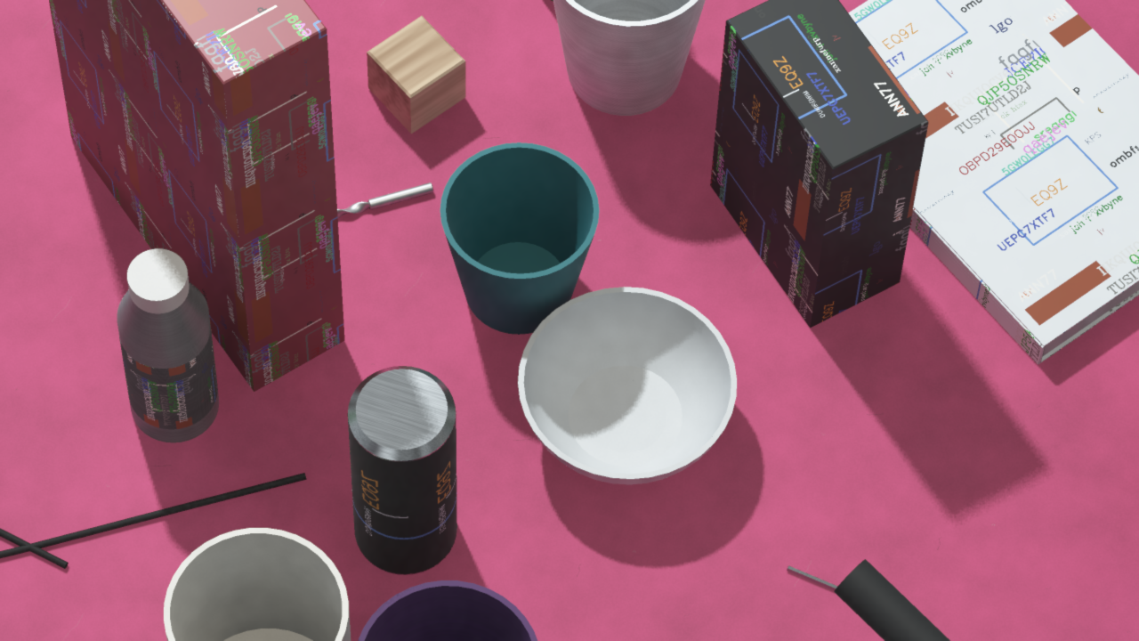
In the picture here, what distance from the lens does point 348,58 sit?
2235 mm

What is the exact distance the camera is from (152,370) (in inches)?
80.58

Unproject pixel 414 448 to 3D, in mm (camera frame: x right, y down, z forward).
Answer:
(-76, 62, 1963)

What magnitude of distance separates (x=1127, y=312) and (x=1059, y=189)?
77mm

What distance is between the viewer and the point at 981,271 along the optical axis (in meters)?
2.152

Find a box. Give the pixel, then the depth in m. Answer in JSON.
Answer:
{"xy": [816, 153], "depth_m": 2.026}

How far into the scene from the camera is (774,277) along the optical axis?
2169 millimetres

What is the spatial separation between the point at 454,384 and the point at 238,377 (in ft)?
0.375

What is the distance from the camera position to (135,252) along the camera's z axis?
217.0 centimetres

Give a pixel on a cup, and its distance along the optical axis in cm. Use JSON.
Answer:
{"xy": [519, 231], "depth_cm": 216.7}

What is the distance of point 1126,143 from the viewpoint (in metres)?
2.194

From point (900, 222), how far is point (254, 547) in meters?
0.389

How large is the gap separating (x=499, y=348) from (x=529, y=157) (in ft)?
0.345

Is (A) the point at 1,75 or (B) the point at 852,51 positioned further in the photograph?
(A) the point at 1,75

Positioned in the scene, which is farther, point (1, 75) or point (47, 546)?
point (1, 75)

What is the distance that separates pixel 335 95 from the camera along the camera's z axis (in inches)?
87.49

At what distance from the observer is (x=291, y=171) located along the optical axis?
1.971m

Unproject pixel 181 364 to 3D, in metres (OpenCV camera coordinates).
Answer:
(-0.197, 0.022, 2.044)

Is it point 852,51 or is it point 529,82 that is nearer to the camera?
point 852,51
